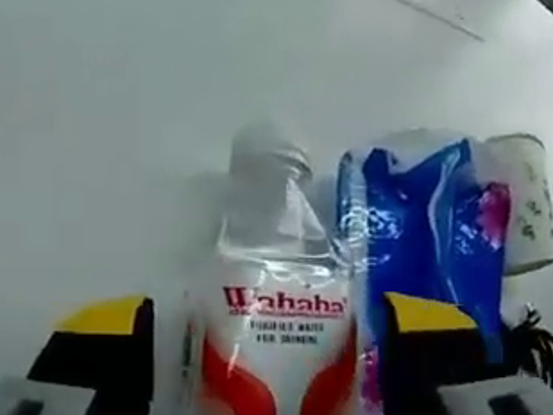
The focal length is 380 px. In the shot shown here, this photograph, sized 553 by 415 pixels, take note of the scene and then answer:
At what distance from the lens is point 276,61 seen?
22.7cm

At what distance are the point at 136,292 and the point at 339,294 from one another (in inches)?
3.11

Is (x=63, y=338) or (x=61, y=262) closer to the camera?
(x=63, y=338)

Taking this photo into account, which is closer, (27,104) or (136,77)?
(27,104)

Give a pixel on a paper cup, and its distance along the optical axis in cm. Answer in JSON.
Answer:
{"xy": [523, 197], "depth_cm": 19.2}

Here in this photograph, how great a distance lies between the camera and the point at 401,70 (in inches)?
11.35

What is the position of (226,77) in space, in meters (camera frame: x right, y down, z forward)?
(-0.029, -0.073, 0.204)

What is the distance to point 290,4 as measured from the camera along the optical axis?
26.2 centimetres

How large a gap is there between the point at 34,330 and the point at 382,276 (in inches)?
5.69

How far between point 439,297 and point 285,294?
3.31 inches

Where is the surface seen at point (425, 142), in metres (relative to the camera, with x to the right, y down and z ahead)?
(0.075, -0.031, 0.178)

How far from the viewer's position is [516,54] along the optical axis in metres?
0.487

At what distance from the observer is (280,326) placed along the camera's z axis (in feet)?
0.335

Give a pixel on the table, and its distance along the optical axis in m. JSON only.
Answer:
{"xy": [79, 9], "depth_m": 0.178}

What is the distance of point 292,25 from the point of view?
0.250m

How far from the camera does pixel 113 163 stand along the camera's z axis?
157mm

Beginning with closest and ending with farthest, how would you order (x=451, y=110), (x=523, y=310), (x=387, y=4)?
(x=523, y=310)
(x=451, y=110)
(x=387, y=4)

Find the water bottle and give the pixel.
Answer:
[271, 322]

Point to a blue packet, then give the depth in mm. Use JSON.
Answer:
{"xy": [428, 224], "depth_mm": 165}

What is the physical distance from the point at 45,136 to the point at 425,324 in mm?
165

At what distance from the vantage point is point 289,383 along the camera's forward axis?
95 millimetres
